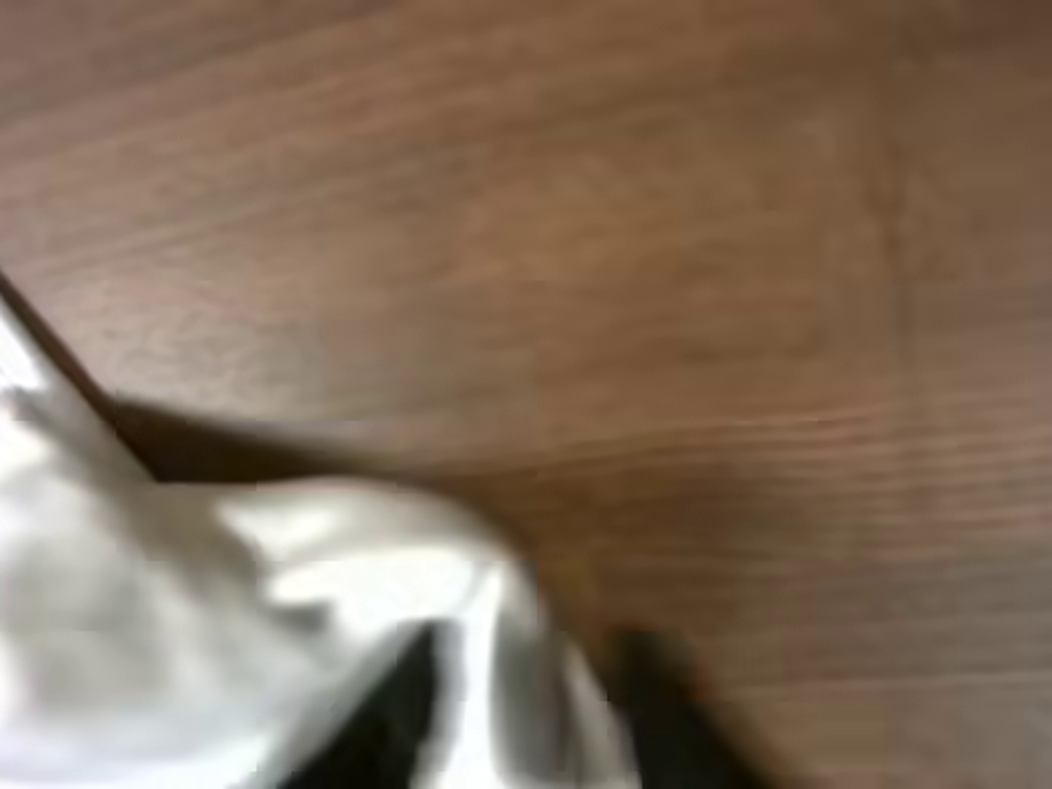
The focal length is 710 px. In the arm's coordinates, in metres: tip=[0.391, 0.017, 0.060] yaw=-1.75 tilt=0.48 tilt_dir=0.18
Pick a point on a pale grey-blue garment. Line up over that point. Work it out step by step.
Pale grey-blue garment: pixel (115, 632)
Going straight down, the gripper lands at: (587, 549)
Error right in the image ≈ -0.127 m
Error up in the image ≈ -0.028 m
Image right, in the arm's axes = (cos(yaw), sin(yaw)) = (cos(-1.75), sin(-1.75)) = (-0.178, -0.984)
Image up, in the arm's axes = (-sin(yaw), cos(yaw)) = (0.984, -0.178)
Move = error right × image right + error up × image up = -0.127 × (-0.178, -0.984) + (-0.028) × (0.984, -0.178) = (-0.005, 0.130) m
Target = tip + move = (0.391, 0.017) + (-0.005, 0.130) = (0.386, 0.147) m
Length of the move = √((-0.005)² + 0.130²) = 0.130 m
Already lined up (within 0.02 m)? 0.130 ≥ 0.02, so no
